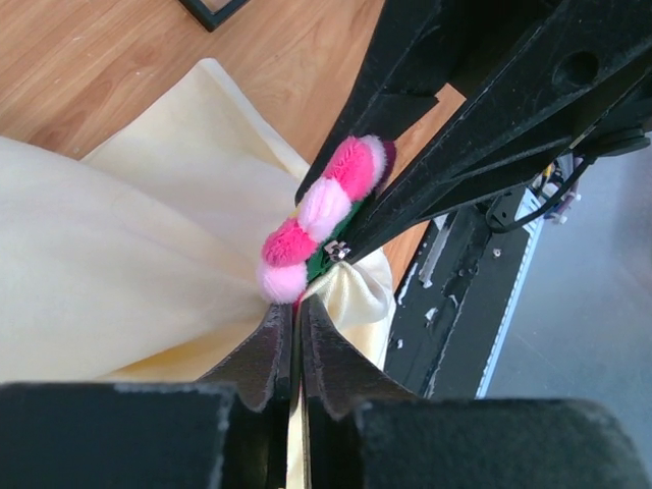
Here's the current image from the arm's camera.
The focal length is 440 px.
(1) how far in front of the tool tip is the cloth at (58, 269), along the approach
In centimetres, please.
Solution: About 2.7 cm.
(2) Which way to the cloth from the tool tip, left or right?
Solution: Left.
